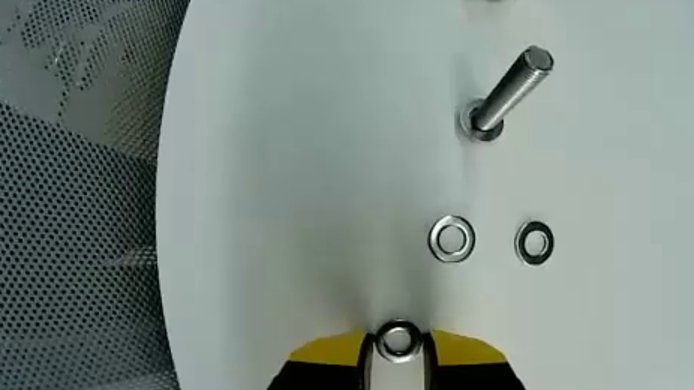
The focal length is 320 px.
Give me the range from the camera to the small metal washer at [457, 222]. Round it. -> 13 centimetres
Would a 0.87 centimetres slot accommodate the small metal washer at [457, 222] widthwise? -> no
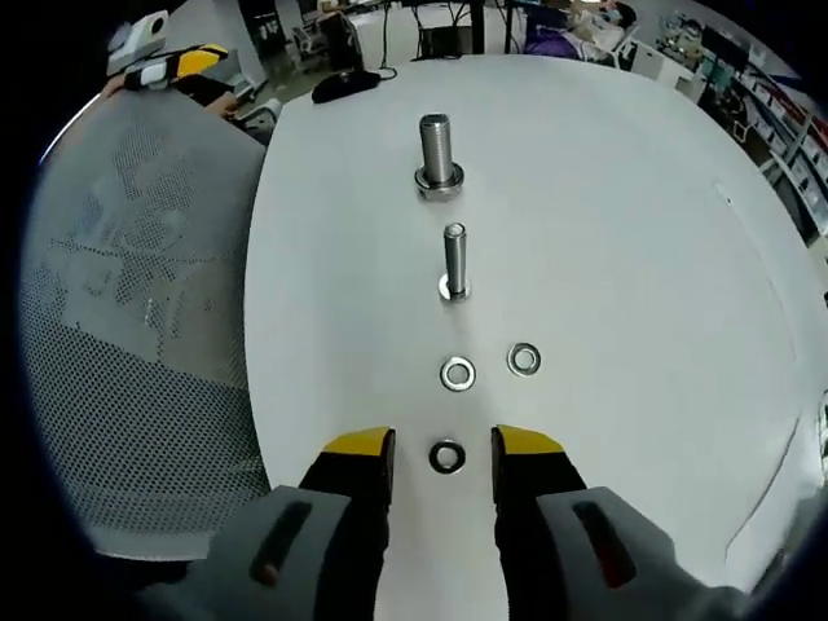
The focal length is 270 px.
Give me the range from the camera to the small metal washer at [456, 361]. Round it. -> 15 centimetres
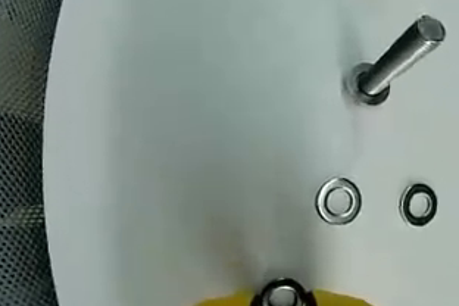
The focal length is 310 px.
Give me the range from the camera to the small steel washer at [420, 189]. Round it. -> 13 centimetres
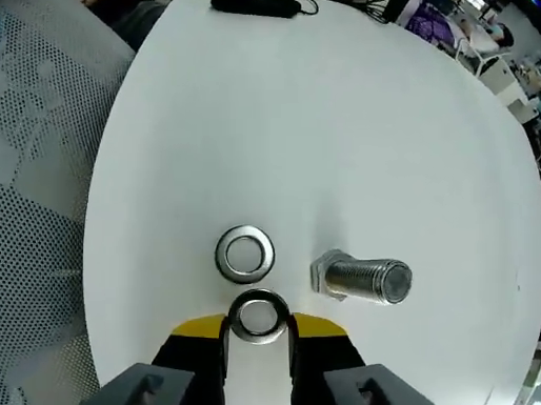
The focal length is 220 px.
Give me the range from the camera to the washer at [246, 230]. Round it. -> 14 centimetres
